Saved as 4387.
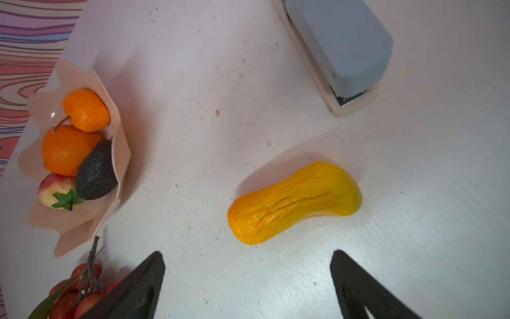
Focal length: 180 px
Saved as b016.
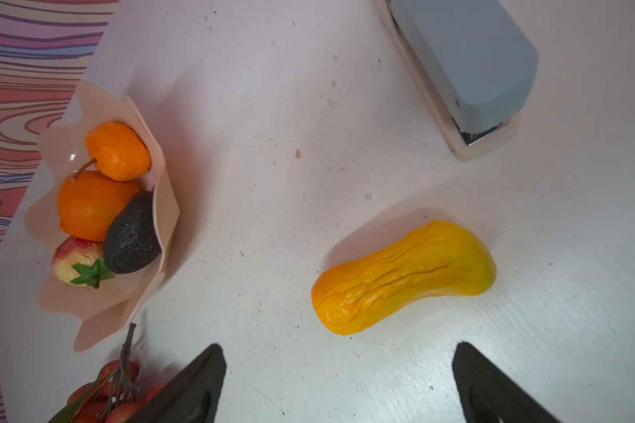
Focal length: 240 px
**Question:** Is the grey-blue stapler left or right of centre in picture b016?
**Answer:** right

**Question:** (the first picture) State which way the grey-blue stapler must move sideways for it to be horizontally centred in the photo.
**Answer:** left

